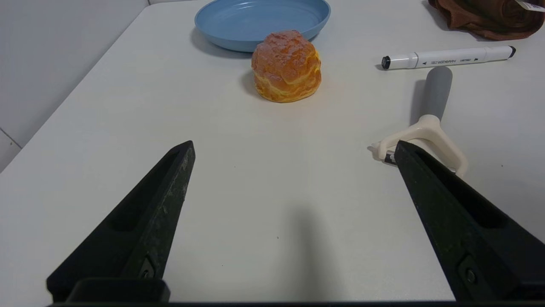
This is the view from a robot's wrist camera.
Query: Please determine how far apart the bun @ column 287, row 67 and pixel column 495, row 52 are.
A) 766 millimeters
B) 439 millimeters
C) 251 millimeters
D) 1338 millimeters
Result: C)
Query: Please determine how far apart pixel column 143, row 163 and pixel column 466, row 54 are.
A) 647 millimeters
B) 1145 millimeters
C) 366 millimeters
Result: C)
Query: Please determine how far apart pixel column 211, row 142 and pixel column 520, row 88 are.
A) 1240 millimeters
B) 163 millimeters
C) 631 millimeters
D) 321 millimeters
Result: D)
